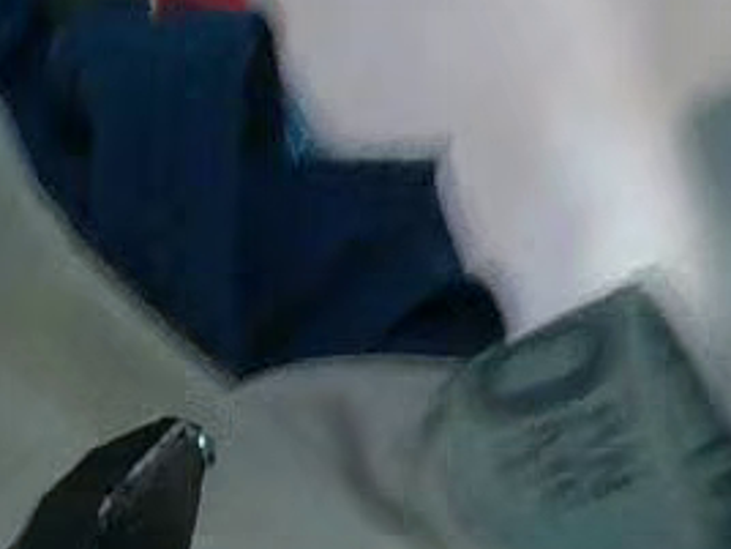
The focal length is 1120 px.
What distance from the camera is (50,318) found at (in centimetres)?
16.8

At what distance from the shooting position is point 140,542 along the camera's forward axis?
0.094 meters

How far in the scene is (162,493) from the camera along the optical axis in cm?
10.0

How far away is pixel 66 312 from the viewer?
0.168 m
